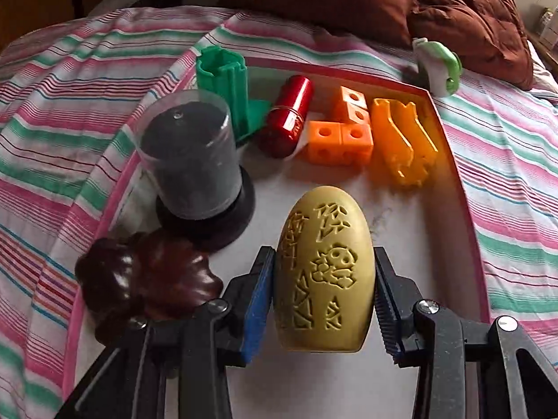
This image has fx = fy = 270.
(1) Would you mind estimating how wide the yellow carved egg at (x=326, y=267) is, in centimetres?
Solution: 3.9
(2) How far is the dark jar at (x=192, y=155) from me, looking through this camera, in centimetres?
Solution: 9.3
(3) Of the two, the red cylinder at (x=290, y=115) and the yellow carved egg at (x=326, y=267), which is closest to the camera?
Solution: yellow carved egg
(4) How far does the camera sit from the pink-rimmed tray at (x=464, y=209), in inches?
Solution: 5.6
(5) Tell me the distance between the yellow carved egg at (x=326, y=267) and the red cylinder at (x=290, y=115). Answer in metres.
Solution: 0.104
